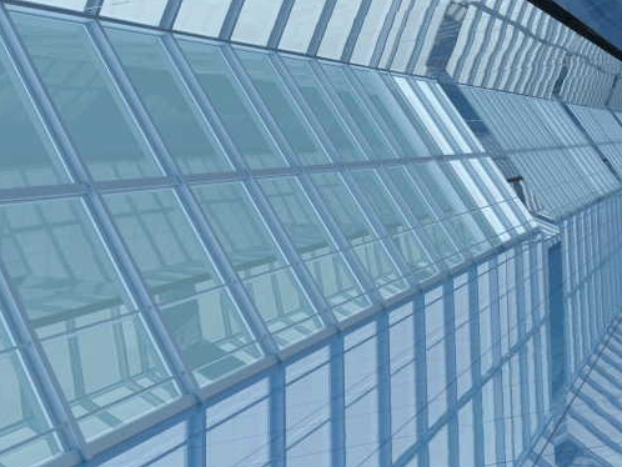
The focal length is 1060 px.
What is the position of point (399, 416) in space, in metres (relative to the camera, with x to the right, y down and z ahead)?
(0.52, 1.06, 7.09)

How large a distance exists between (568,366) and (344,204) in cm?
2731

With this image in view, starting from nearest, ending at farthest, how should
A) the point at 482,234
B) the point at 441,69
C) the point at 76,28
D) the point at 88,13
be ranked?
the point at 88,13
the point at 482,234
the point at 441,69
the point at 76,28

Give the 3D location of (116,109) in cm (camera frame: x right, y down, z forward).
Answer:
(-726, -453, 3959)

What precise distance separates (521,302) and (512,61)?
578 inches

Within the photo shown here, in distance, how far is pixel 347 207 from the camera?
113ft

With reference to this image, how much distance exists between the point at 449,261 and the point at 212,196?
310 inches

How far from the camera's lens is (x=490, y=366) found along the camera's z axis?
8.13 m

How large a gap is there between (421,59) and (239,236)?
1365 cm

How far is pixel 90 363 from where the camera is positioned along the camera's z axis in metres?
40.6

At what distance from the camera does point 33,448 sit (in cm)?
4342

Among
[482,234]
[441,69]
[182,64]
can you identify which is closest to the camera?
[182,64]

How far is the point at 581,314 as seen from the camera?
31.9 feet

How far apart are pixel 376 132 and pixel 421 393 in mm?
30586

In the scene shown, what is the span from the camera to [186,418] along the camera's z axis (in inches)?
380

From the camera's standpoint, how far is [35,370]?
8853mm

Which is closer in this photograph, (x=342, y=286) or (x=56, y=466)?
(x=56, y=466)

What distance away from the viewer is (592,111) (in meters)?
60.2

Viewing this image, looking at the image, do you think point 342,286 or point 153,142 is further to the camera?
point 342,286

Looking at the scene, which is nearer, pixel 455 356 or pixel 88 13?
pixel 455 356

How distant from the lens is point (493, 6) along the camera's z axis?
1541cm

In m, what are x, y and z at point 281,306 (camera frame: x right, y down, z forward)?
(-0.94, 2.09, 34.02)

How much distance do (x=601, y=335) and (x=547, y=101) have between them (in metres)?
35.2
